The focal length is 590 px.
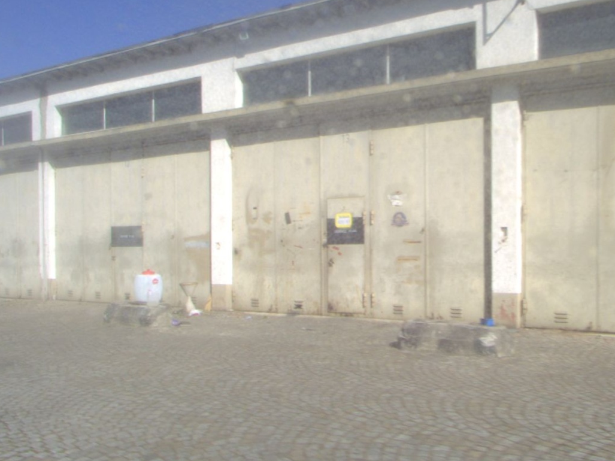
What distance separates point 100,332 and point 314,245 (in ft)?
13.1

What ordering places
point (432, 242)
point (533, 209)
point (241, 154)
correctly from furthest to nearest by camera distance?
point (241, 154) > point (432, 242) > point (533, 209)

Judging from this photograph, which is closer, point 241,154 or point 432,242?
point 432,242

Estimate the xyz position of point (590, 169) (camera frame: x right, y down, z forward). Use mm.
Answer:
(4236, -884, 8486)

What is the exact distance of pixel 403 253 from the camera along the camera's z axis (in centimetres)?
1021

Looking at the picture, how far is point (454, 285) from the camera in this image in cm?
969

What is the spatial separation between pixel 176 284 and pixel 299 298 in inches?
132

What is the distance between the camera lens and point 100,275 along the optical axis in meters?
14.8

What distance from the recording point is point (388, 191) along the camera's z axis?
1039cm

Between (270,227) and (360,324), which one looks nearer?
(360,324)

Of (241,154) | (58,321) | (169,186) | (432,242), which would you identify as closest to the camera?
(432,242)

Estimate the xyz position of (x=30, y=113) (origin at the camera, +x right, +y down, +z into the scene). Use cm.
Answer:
(-747, -304, 1677)

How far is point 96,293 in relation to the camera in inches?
588

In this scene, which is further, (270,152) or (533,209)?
(270,152)

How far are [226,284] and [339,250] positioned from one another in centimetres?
275

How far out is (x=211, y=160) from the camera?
42.3 ft

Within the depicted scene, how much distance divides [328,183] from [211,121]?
3120 mm

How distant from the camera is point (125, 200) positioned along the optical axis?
14.4 meters

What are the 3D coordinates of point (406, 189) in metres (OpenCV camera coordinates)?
(1.75, -0.69, 10.19)

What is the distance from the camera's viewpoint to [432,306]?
989cm

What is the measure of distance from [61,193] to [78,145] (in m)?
1.37

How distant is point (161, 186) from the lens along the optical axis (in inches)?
539

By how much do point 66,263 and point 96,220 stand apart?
5.32 feet
